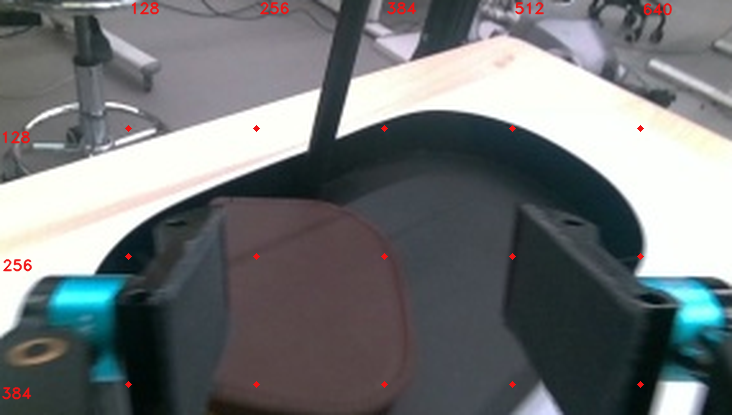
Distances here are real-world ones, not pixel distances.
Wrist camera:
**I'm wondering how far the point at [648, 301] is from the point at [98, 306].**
Measured in 3D, the distance from the point at [98, 306] to the point at [648, 301] is 0.077 m.

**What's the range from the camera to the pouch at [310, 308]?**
Along the camera's viewing axis, the pouch at [310, 308] is 0.211 m out.

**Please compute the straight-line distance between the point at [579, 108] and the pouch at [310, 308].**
Straight-line distance, the point at [579, 108] to the pouch at [310, 308]: 0.363 m.

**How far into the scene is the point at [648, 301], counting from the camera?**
The point at [648, 301] lies at roughly 0.078 m from the camera.

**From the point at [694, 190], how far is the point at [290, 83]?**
The vector from the point at [694, 190] to the point at [290, 83] has a length of 1.518 m.

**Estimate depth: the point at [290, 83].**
The camera sees the point at [290, 83] at a depth of 1.803 m.

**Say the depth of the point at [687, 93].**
The range from the camera to the point at [687, 93] is 2.487 m.

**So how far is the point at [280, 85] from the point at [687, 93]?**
The estimated distance from the point at [687, 93] to the point at [280, 85] is 1.776 m.

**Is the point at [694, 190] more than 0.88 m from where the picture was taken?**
no

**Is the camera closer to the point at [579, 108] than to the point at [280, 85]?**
yes

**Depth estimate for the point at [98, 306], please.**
The image puts the point at [98, 306] at a depth of 0.076 m.

